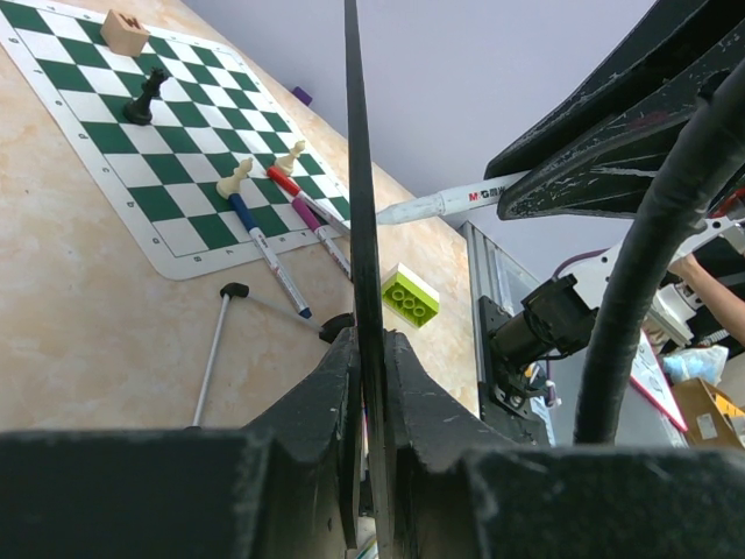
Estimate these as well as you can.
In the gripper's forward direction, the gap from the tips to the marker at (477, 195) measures 72 mm.
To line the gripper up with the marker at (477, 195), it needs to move 42 mm to the right.
